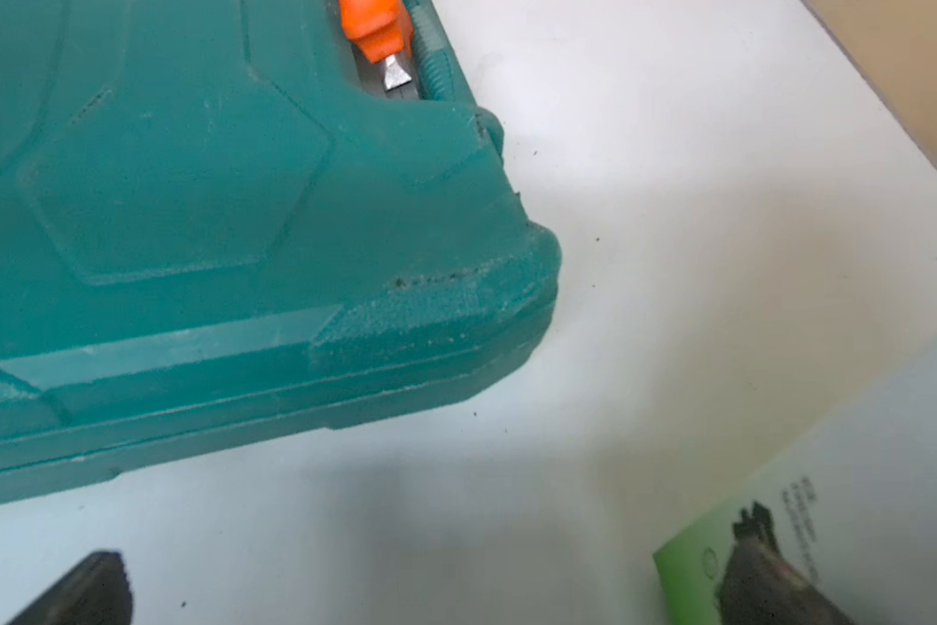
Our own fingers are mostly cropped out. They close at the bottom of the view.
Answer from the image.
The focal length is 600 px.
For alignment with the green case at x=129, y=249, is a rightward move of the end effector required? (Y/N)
N
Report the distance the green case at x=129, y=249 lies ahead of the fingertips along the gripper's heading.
Around 2.4in to go.
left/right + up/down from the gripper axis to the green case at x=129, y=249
Move 2.7in left and 1.0in up.
